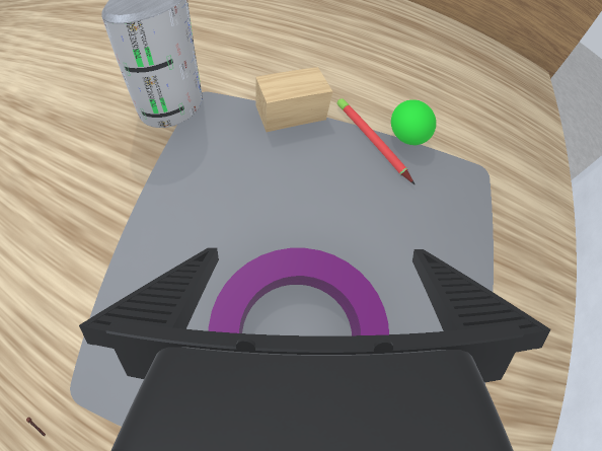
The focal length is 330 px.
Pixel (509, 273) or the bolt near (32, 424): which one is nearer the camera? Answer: the bolt near (32, 424)
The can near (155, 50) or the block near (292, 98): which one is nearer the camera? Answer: the can
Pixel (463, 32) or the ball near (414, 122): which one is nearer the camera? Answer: the ball near (414, 122)
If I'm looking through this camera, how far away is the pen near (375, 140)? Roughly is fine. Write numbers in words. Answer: eleven inches
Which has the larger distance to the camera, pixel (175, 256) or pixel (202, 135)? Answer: pixel (202, 135)
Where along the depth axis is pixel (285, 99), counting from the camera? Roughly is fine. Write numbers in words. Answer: ten inches
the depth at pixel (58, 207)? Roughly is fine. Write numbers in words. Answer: nine inches
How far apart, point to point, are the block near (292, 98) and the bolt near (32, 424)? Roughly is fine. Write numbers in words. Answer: thirteen inches
